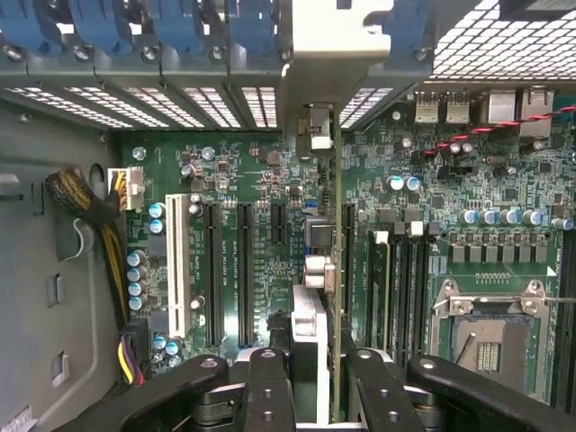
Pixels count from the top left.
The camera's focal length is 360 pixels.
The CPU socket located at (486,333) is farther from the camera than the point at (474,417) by 137 millimeters.
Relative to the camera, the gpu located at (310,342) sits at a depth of 116 millimeters.
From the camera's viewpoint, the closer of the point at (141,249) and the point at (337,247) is the point at (337,247).
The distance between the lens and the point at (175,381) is 91 millimeters.
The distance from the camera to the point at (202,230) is 217 millimeters.
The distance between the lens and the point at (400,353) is 224 millimeters.
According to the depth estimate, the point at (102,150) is 203 millimeters from the camera.
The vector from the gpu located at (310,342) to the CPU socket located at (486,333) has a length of 164 millimeters.
